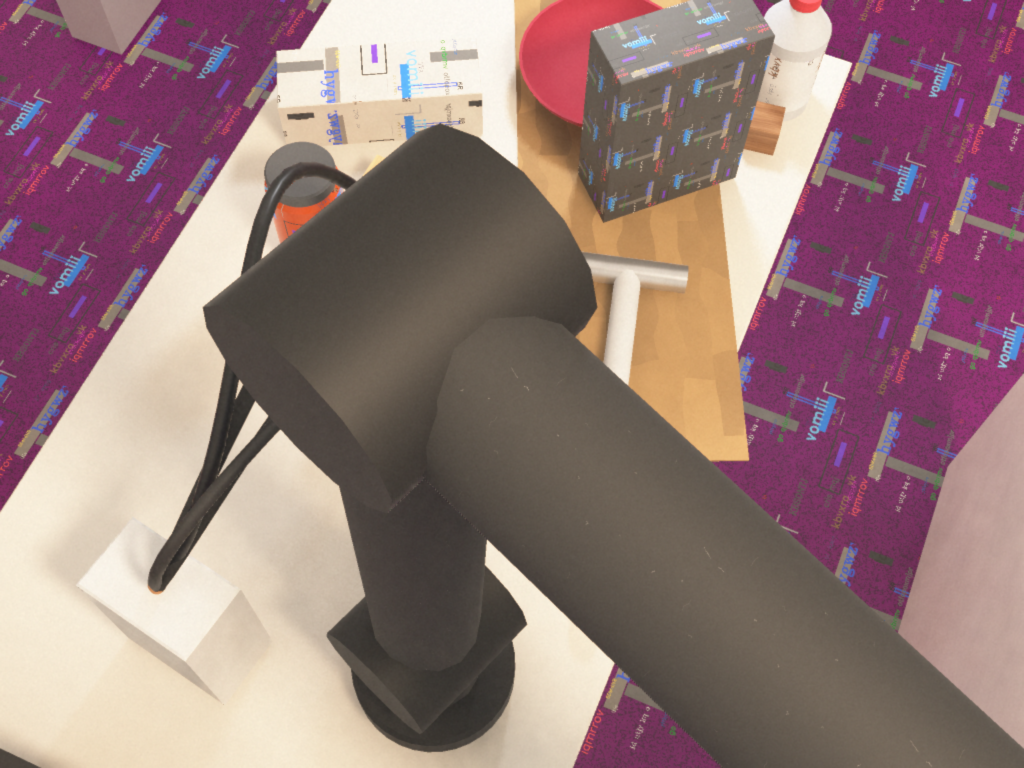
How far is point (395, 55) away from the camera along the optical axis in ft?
4.14

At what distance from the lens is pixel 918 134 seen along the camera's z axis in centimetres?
228.8

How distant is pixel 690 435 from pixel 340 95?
47.1 cm

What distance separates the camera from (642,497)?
0.43 meters

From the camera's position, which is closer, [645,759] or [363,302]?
[363,302]

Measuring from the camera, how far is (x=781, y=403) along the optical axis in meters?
2.05

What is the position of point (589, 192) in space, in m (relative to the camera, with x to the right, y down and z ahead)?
(0.077, -0.189, 1.261)

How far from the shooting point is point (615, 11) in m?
1.34

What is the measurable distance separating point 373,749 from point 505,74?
69.9 cm

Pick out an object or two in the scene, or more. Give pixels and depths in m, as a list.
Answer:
- block (765, 128): 1.264 m

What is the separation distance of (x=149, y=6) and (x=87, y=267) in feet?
1.83

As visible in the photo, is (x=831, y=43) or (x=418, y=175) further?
(x=831, y=43)

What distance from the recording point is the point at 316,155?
3.680 feet

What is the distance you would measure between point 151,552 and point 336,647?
15.4 centimetres

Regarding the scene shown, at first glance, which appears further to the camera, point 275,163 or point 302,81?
point 302,81

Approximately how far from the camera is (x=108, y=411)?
116.2 cm

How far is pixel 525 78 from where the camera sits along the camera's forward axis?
1.28 metres

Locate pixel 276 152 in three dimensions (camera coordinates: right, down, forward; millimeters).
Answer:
(-207, -204, 1123)
